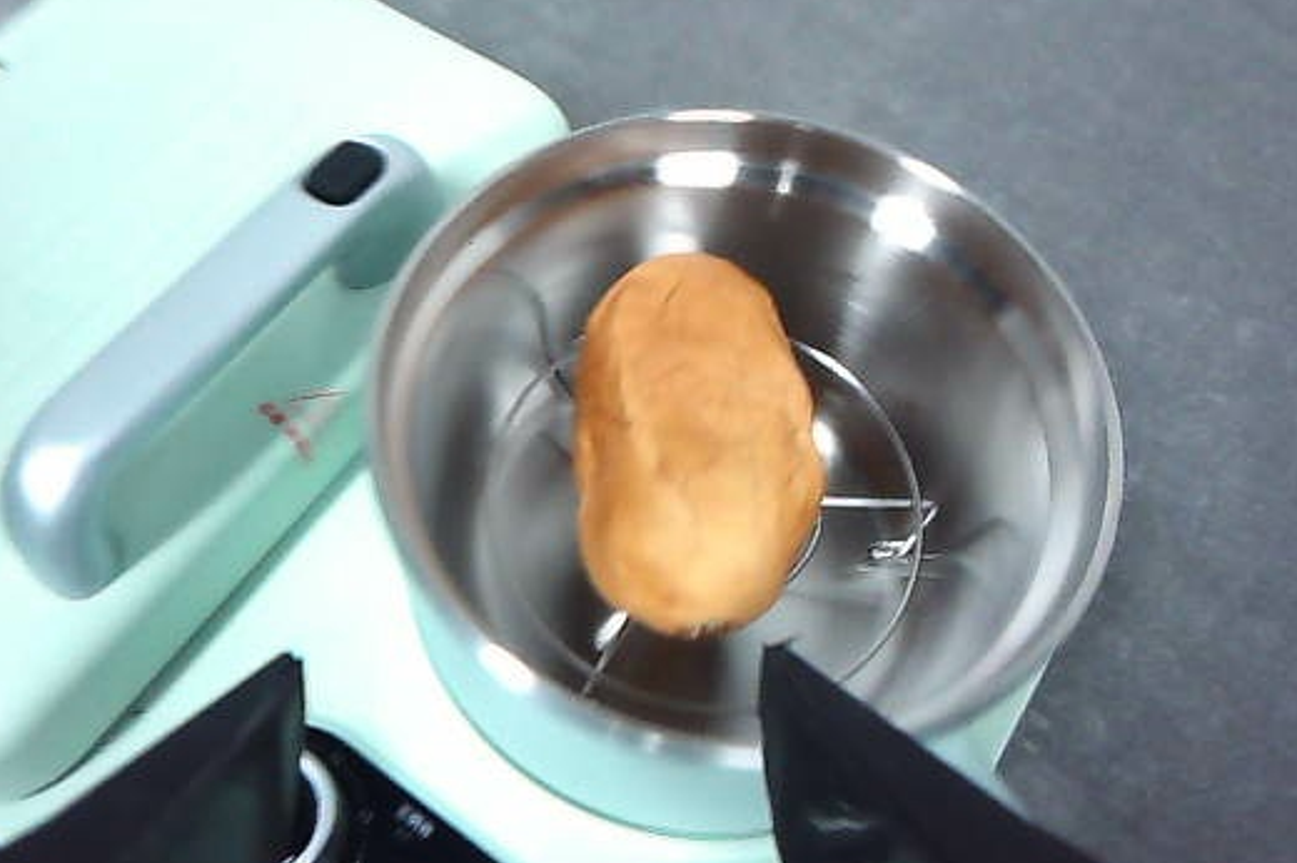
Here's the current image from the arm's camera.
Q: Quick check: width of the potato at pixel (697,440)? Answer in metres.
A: about 0.06 m
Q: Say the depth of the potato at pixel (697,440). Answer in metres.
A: about 0.23 m
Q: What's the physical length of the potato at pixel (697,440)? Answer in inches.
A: about 3 in
